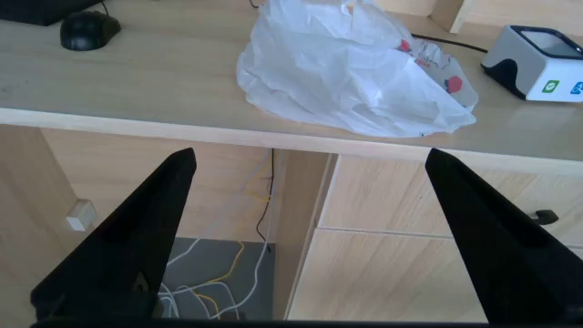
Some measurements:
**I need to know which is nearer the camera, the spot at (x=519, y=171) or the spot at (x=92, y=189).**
the spot at (x=519, y=171)

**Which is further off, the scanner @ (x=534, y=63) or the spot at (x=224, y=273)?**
the spot at (x=224, y=273)

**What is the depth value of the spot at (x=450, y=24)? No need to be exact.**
609 millimeters

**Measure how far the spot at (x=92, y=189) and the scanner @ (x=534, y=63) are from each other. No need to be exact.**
1183 millimeters

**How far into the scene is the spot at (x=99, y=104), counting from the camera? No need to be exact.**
301 millimeters

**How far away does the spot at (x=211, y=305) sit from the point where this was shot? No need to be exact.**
1058 millimeters

